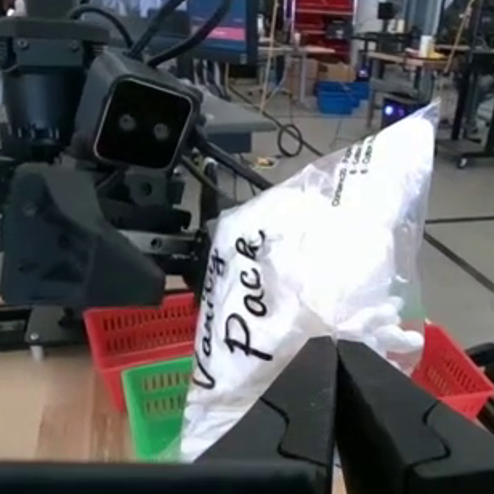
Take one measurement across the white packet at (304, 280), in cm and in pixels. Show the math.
Real span ≈ 5.8 cm
Edge pixels: (205, 273), (420, 289)
Span in pixels = √((420 − 205)² + (289 − 273)²) = 216 px
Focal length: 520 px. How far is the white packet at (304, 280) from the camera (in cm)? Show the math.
Depth = focal length × real span / span in pixels = 520 × 5.8 / 216 = 14.0 cm
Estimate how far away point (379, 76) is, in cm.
558.2
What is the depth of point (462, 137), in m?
5.245
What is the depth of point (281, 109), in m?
5.773
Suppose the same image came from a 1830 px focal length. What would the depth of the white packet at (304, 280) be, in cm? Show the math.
Depth = focal length × real span / span in pixels = 1830 × 5.8 / 216 = 49.1 cm
